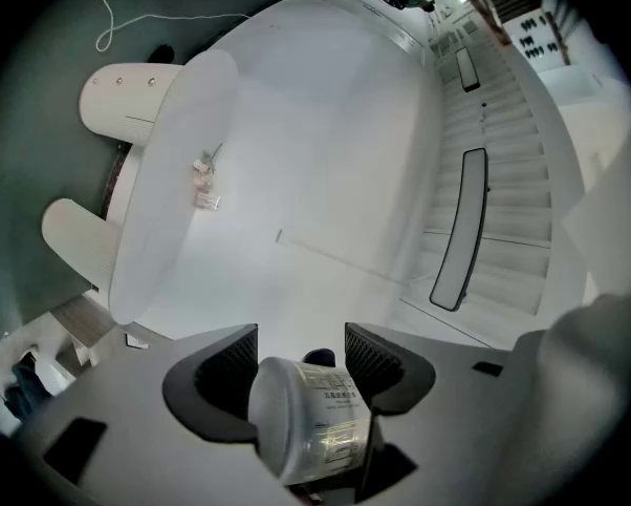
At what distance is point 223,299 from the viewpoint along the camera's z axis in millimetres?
471

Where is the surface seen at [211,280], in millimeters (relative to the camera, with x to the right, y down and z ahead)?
(-334, 92, 449)

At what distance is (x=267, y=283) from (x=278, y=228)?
0.617ft

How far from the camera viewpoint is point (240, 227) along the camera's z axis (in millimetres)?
458

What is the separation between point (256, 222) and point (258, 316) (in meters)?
0.323

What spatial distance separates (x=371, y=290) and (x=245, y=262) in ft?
1.656

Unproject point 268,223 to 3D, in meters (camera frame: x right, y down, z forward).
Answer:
(-0.148, -0.095, 0.483)

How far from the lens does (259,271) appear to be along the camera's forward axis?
49.6 cm

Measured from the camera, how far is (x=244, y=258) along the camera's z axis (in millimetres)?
476

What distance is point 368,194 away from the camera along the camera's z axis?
57.3 cm

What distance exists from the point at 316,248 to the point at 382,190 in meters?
0.360

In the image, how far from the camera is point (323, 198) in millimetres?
525

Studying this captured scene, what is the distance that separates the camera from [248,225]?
1.526ft

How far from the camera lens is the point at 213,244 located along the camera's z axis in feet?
1.434

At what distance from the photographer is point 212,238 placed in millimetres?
434

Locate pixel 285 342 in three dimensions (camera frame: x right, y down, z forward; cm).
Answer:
(-11.3, 34.7, 56.0)
